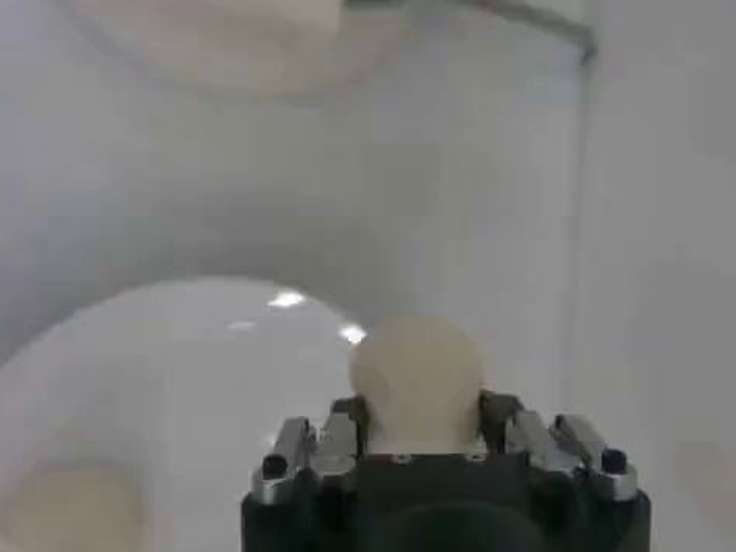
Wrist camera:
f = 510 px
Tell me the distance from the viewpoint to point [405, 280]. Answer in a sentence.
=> The estimated depth of point [405, 280] from the camera is 41.8 centimeters.
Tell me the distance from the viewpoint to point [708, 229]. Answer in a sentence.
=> The estimated depth of point [708, 229] from the camera is 35.6 centimeters.
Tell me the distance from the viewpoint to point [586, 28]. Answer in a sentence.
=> The estimated depth of point [586, 28] from the camera is 50.7 centimeters.
